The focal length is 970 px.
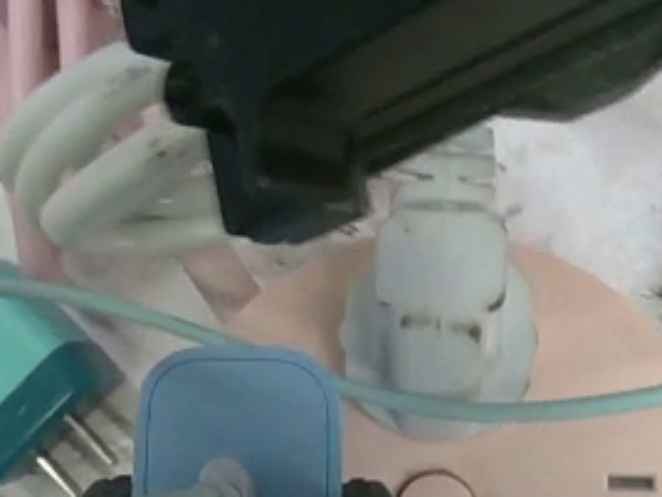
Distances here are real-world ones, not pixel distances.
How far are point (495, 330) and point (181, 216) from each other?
5.8 cm

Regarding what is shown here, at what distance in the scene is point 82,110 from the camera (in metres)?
0.158

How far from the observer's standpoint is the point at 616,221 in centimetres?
25.0

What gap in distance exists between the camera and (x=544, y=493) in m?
0.164

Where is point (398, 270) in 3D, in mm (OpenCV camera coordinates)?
(10, 4, 149)

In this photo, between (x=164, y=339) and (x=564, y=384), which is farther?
(x=164, y=339)

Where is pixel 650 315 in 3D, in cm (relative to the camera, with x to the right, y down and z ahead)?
(8.1, 1.7, 24.8)

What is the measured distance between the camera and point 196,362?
123mm

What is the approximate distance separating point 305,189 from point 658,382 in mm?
112

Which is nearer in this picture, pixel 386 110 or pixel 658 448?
pixel 386 110

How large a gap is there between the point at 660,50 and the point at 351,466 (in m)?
0.082

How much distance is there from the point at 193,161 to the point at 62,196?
0.024 meters

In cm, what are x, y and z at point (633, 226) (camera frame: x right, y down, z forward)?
(7.6, -0.5, 25.0)

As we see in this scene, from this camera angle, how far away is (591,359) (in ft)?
0.551

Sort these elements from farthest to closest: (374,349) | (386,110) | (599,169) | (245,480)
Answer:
1. (599,169)
2. (374,349)
3. (245,480)
4. (386,110)

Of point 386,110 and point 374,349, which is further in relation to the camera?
point 374,349

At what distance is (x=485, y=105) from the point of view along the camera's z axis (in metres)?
0.085

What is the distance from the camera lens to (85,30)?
0.703 ft

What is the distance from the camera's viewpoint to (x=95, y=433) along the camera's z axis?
251 millimetres

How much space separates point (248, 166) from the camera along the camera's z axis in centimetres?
7.2

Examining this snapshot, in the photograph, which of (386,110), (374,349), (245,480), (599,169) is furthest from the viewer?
(599,169)

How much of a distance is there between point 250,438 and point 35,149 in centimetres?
7.1

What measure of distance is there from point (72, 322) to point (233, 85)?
18.3cm
